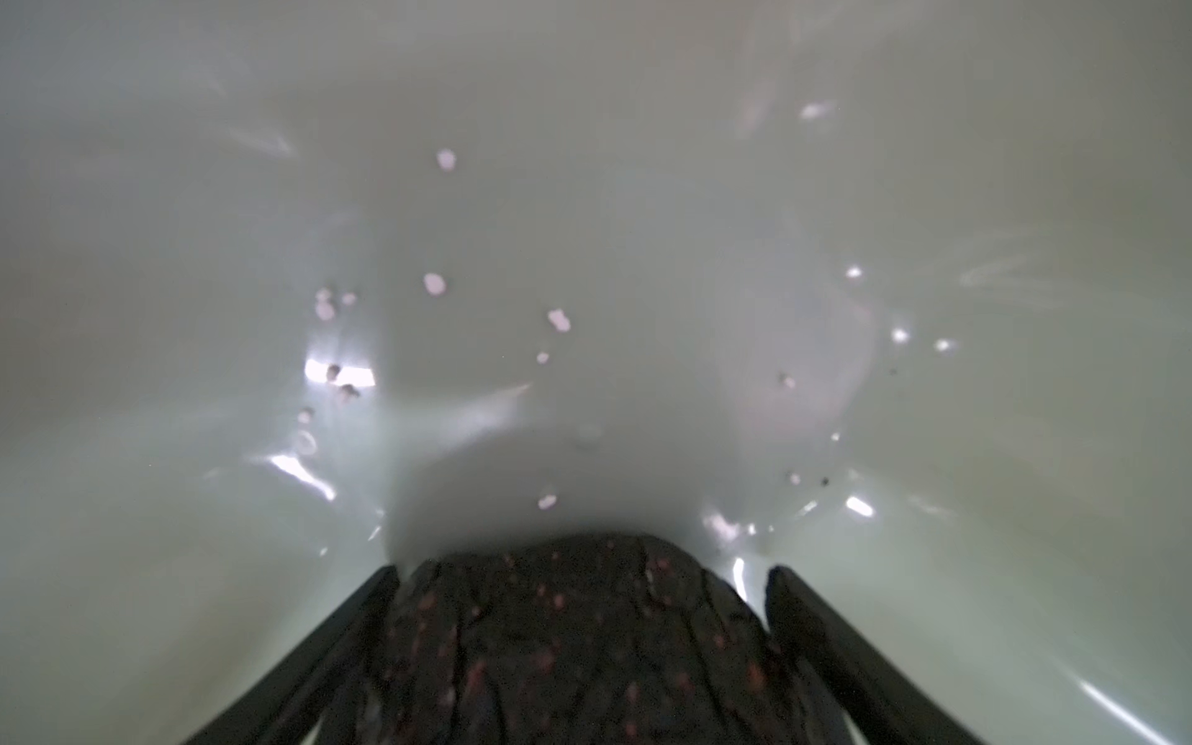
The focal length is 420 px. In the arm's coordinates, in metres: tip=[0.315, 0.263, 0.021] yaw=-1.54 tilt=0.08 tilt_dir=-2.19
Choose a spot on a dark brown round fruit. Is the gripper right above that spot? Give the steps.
Dark brown round fruit: at (567, 644)
Going straight down, the gripper lands at: (574, 566)
Offset right in the picture ≈ -0.003 m
Offset up in the picture ≈ 0.016 m (measured parallel to the ground, though from here the point appears below the landing spot)
Picture right, in the arm's axes = (cos(yaw), sin(yaw)) = (cos(-1.54), sin(-1.54)) = (0.031, -1.000)
Picture up, in the arm's axes = (-sin(yaw), cos(yaw)) = (1.000, 0.031)
Move = offset right * picture right + offset up * picture up = -0.003 * (0.031, -1.000) + 0.016 * (1.000, 0.031) = (0.016, 0.003) m
Target = tip + move = (0.315, 0.263) + (0.016, 0.003) = (0.331, 0.266) m
Distance to move = sqrt(0.016^2 + 0.003^2) = 0.016 m
Lined up (within 0.02 m)? 0.016 < 0.02, so yes
